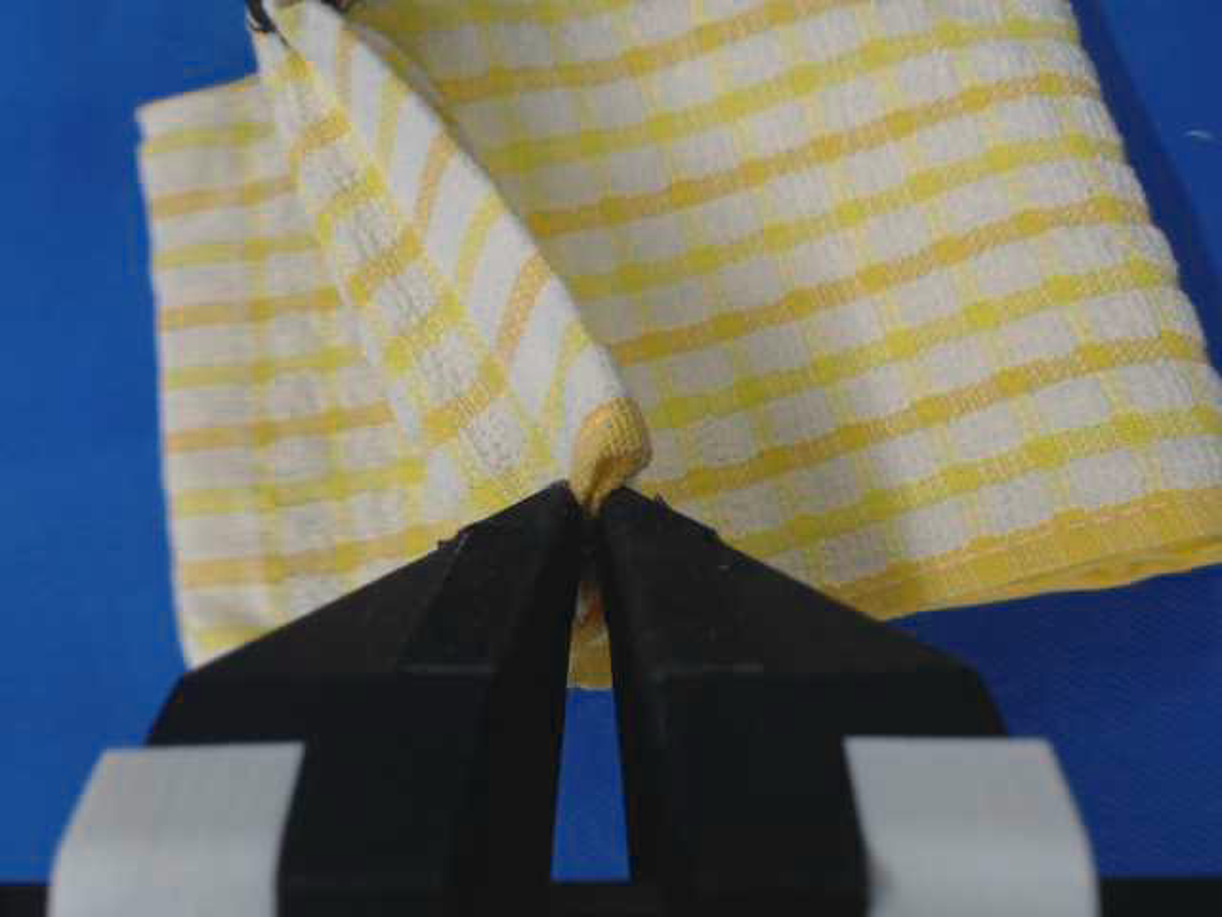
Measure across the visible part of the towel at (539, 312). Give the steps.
Actual size ≈ 18.5 cm
Edges: (159, 337), (1175, 272)
Size in the image = √((1175 - 159)² + (337 - 272)²) = 1018 px
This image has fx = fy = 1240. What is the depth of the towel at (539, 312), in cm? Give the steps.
Depth = focal length · actual size / size in the image = 1240 · 18.5 / 1018 = 22.5 cm
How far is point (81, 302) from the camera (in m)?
0.261
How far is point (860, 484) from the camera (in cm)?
20.4
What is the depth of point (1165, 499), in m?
0.196
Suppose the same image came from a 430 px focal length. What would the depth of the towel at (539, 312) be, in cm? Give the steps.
Depth = focal length · actual size / size in the image = 430 · 18.5 / 1018 = 7.8 cm
